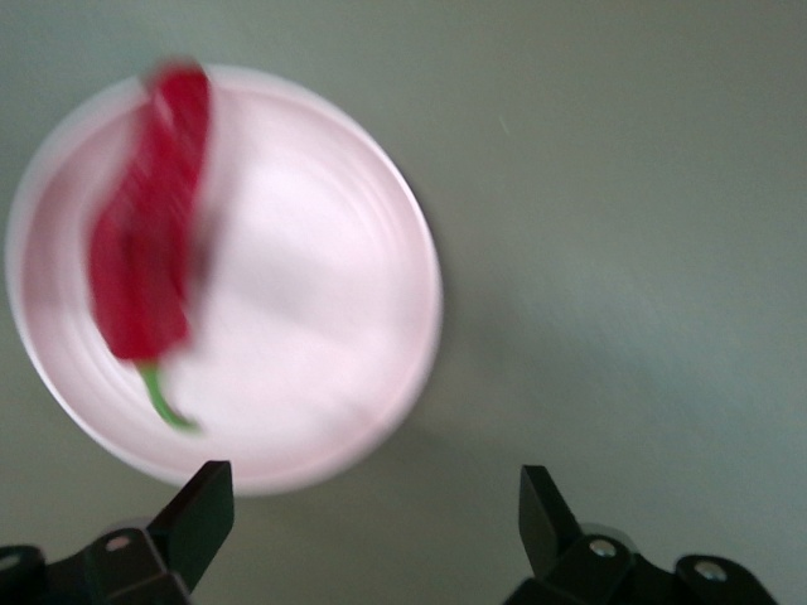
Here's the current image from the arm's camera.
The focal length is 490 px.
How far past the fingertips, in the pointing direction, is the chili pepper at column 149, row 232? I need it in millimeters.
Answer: 41 mm ahead.
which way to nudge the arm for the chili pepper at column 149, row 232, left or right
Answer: I'm going with left.
